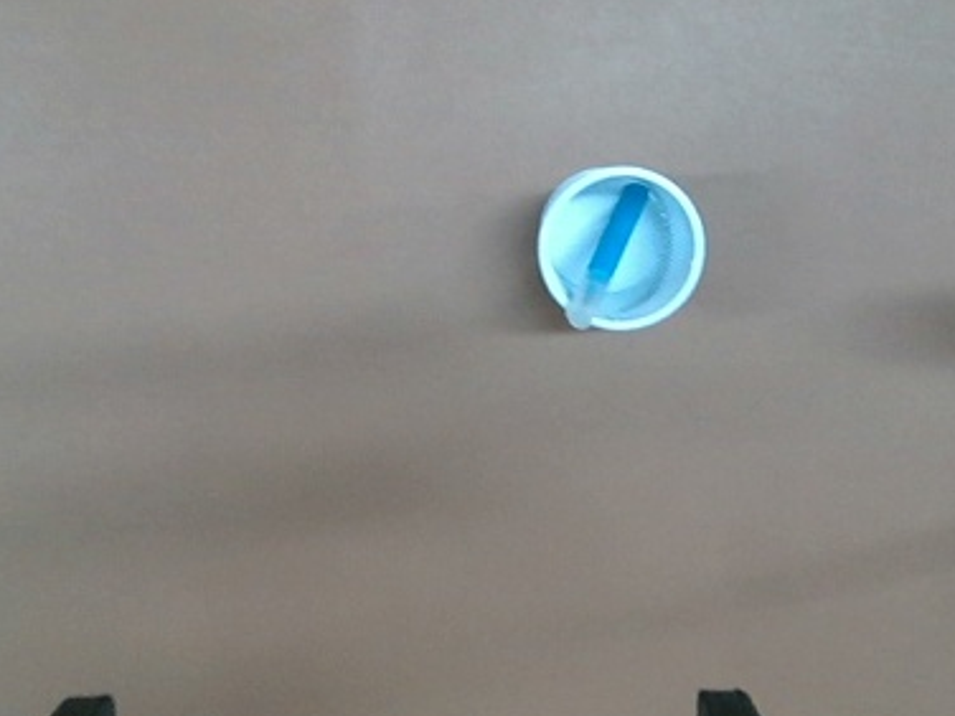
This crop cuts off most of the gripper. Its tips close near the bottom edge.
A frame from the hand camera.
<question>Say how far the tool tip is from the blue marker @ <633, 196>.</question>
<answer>44.8 centimeters, roughly.</answer>
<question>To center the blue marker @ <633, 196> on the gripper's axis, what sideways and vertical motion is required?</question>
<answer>It's 10.8 centimeters right and 10.2 centimeters up.</answer>
